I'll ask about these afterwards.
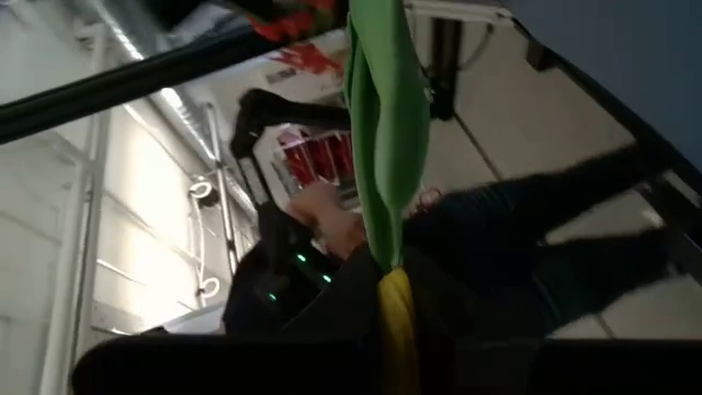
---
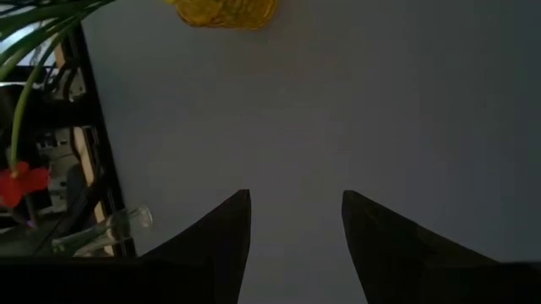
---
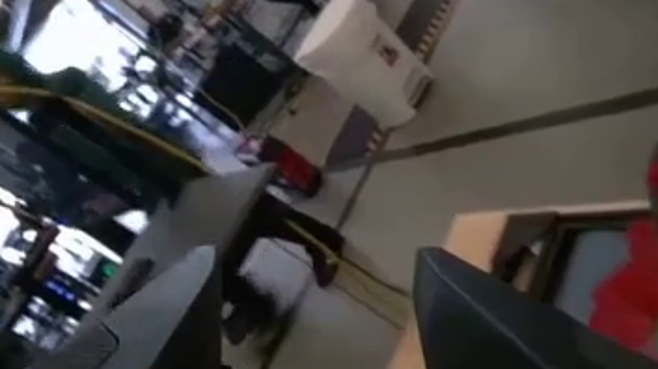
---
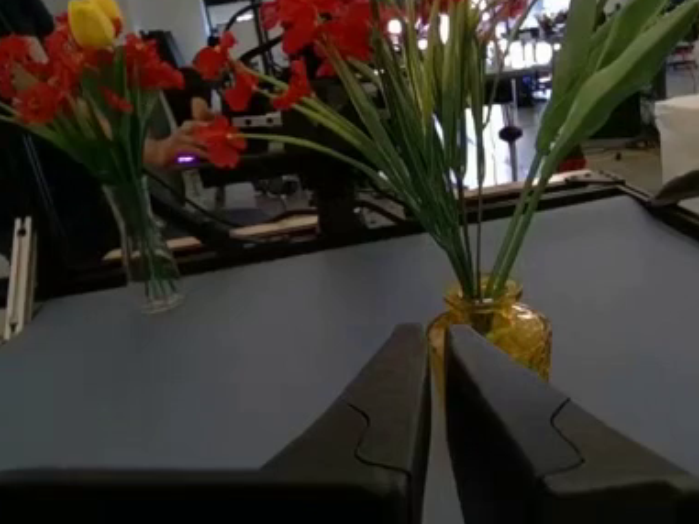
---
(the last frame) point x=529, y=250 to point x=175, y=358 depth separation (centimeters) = 9.3
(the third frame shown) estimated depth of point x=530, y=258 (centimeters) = 63.6
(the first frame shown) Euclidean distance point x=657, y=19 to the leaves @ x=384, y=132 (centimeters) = 29.1
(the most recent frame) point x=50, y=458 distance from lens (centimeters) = 42.9
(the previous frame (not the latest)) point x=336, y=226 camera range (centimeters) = 287.2
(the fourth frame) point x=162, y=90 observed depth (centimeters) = 59.8
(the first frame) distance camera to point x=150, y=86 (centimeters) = 45.6
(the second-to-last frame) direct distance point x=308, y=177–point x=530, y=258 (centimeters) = 264.5
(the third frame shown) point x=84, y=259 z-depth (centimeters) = 331.4
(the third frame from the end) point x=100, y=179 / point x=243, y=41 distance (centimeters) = 44.0
